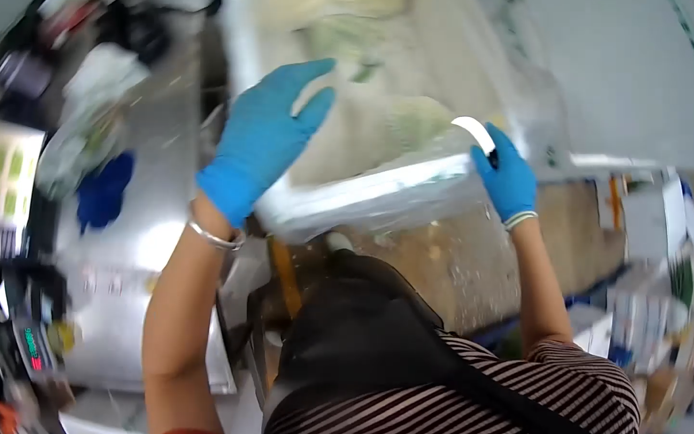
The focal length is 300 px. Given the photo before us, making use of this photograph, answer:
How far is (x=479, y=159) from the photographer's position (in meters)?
0.410

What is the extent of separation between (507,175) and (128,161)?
808mm

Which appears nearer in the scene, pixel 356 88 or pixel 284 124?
pixel 284 124

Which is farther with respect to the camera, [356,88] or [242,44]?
[356,88]

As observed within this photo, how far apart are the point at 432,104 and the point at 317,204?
391 mm

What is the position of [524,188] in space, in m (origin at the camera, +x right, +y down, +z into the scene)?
(0.262, -0.046, 0.381)

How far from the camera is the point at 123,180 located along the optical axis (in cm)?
58.3

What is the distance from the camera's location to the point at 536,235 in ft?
1.209

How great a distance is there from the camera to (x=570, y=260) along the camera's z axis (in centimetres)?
148.9

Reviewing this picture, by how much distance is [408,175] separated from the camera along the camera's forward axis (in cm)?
40.9

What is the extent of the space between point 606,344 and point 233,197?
2.031 metres

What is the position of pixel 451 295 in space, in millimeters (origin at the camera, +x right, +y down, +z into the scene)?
(588, 434, 1550)

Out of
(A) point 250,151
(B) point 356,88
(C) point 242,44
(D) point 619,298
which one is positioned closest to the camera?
(A) point 250,151

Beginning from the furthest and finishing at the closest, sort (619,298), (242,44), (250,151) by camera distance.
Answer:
(619,298) → (242,44) → (250,151)

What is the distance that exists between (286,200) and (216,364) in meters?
0.527

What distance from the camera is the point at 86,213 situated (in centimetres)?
55.9

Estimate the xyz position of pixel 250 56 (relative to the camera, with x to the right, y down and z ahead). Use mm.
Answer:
(-153, -260, 408)

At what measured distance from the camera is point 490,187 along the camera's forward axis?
1.301 feet

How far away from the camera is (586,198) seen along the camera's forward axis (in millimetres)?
1574

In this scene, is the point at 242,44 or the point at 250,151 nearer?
the point at 250,151

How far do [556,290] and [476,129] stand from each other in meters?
0.269

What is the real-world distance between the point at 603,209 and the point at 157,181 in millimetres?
2655

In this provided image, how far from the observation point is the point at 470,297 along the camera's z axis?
157.7 cm
